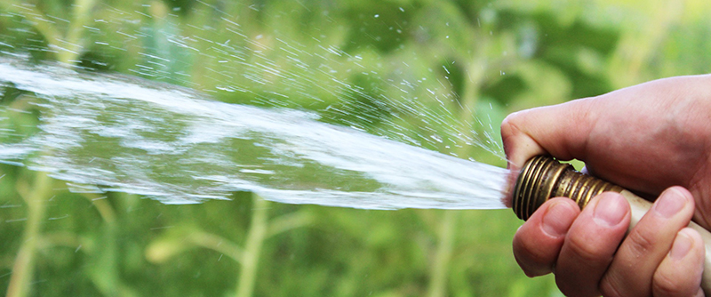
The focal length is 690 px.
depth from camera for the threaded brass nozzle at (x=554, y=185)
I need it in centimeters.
28.0 centimeters
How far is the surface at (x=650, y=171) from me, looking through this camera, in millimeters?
323 millimeters
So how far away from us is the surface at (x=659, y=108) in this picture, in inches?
12.3 inches
